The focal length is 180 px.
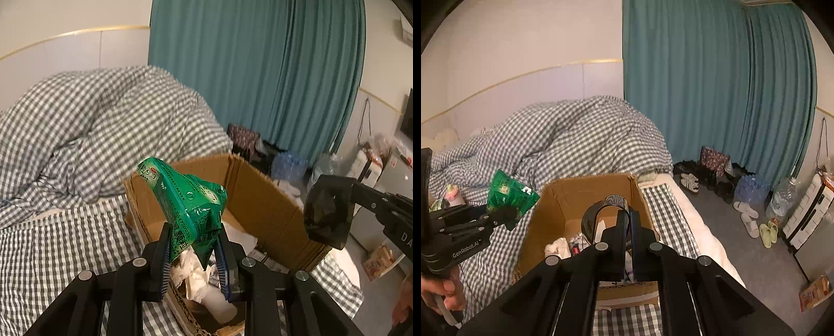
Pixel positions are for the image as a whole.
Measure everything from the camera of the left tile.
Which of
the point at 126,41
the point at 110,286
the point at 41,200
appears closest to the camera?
the point at 110,286

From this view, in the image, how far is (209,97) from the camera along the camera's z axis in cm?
159.0

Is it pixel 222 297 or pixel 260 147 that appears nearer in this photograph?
pixel 222 297

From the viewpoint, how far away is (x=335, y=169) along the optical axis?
134.5 centimetres

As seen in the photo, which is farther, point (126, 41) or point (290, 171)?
point (290, 171)

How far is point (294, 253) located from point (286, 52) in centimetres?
222.1

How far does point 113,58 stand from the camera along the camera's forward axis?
0.906 m

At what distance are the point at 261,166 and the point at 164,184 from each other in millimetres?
1773

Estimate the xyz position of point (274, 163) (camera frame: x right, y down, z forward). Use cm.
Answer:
(66.8, -4.8, 170.3)

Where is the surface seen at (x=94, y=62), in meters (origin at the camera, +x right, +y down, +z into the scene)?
(-0.687, -0.696, 0.844)

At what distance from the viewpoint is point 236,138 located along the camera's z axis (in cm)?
192.5

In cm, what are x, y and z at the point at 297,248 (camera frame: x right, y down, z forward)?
(16.1, 13.6, 26.5)

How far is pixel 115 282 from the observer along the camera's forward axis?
2.17 inches

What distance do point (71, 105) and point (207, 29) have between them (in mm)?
1345

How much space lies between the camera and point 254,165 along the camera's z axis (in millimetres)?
1765

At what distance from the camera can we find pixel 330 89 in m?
1.465

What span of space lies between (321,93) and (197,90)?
1.331 metres

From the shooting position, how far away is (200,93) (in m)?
1.516

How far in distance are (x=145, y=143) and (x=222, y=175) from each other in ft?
0.641

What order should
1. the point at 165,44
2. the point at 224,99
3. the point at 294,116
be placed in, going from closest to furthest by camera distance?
the point at 165,44
the point at 224,99
the point at 294,116

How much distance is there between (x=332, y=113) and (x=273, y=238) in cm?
184.0

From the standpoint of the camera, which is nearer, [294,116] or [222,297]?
[222,297]

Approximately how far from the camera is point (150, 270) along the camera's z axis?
6.9cm
